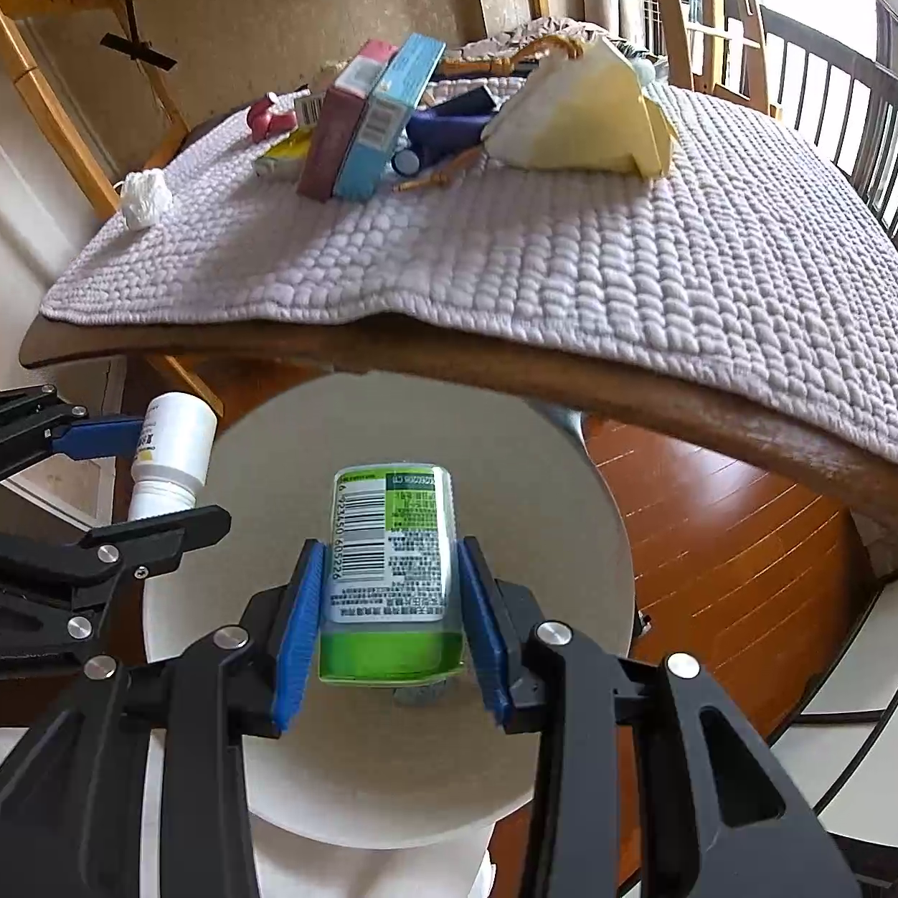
What's the minimum gripper opening that fits around the green container at x=389, y=576?
Answer:
31 mm
